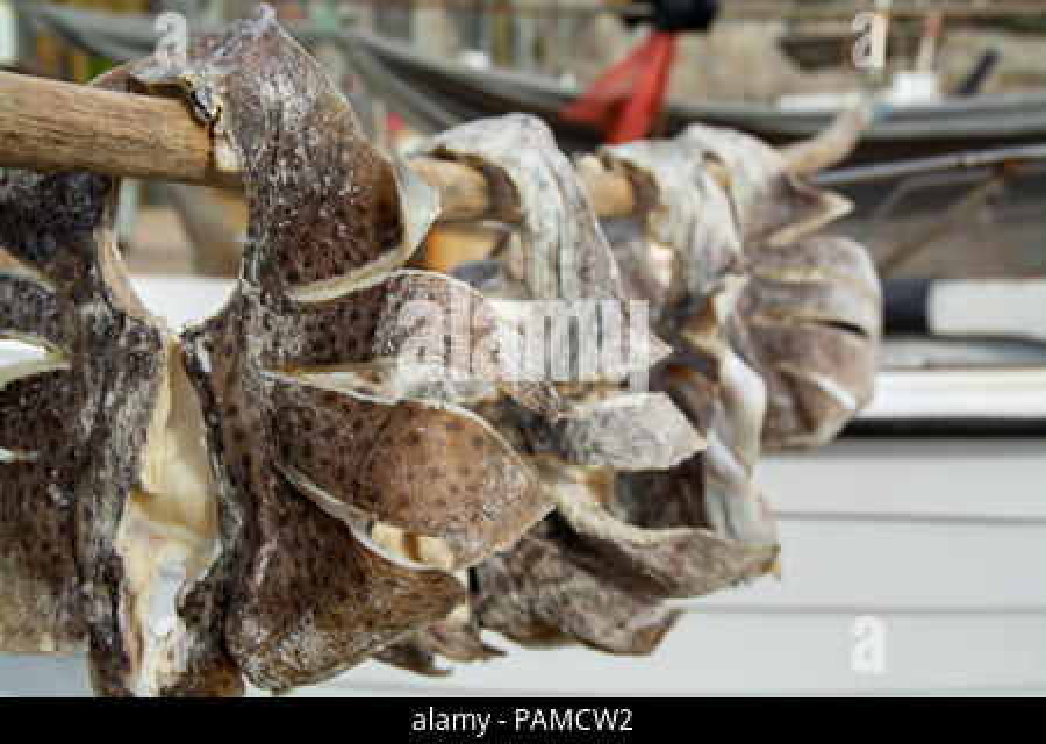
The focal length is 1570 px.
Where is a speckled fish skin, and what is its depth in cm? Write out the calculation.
Pixel: (779, 268)
Edge pixels: (677, 136), (854, 415)
Apparent size = √((854 − 677)² + (415 − 136)²) = 330 px
True size ≈ 26.0 cm
Distance = focal length × true size / apparent size = 1570 × 26.0 / 330 = 123.7 cm
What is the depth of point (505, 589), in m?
1.163
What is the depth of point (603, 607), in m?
1.157
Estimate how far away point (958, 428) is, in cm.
152.1
